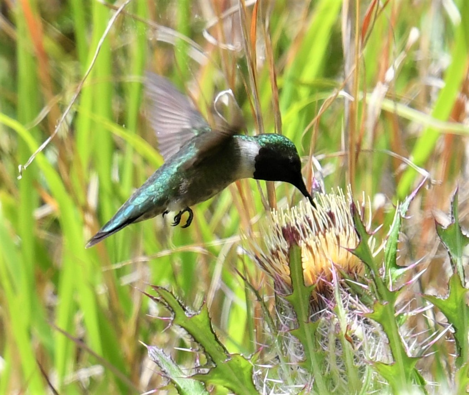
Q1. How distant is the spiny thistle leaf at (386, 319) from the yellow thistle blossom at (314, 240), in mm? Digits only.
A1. 42

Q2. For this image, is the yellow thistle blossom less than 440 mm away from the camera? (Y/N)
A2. Y

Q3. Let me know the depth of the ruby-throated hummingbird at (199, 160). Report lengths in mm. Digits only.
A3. 314

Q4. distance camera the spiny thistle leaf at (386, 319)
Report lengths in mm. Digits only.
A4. 254

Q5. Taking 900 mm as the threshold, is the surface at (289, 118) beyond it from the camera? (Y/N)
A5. N

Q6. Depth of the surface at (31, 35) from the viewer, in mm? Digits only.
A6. 381

